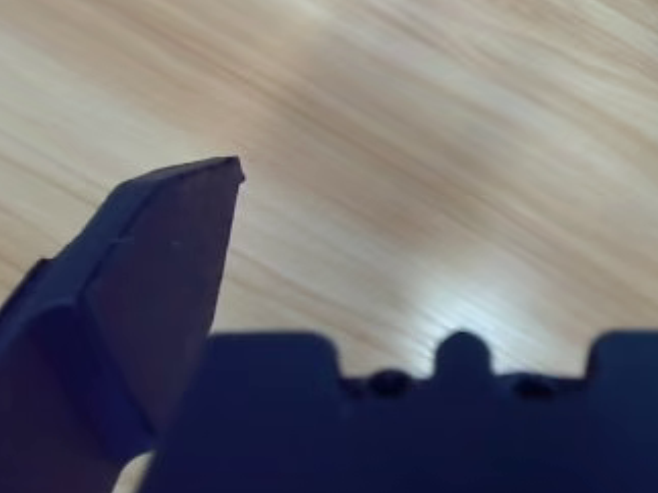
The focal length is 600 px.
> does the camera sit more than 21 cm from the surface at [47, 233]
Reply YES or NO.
YES
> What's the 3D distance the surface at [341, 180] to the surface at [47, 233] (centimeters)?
That's roughly 13.8 cm.
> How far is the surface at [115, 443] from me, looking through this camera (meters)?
About 0.093 m from the camera.
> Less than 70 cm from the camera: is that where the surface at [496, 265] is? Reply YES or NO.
YES
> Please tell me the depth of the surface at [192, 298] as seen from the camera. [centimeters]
Approximately 10.7 cm.
